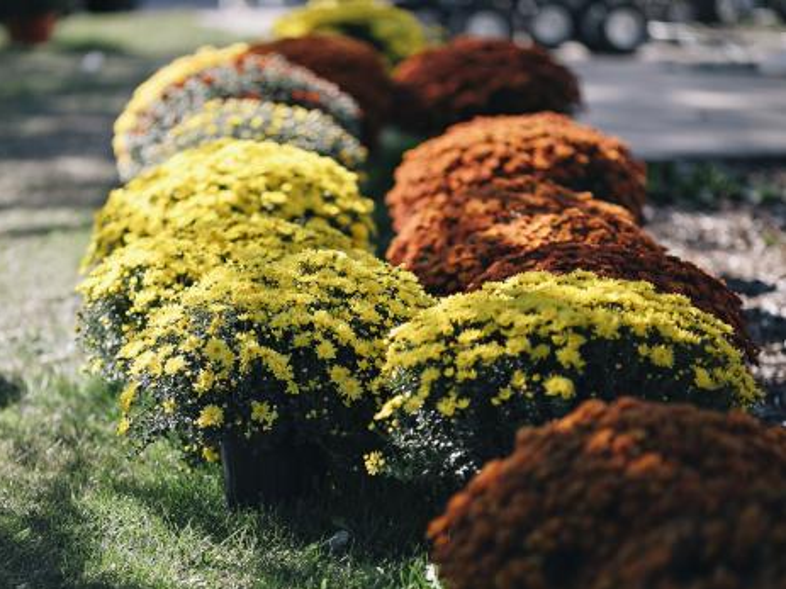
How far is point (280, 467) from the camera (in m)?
4.805
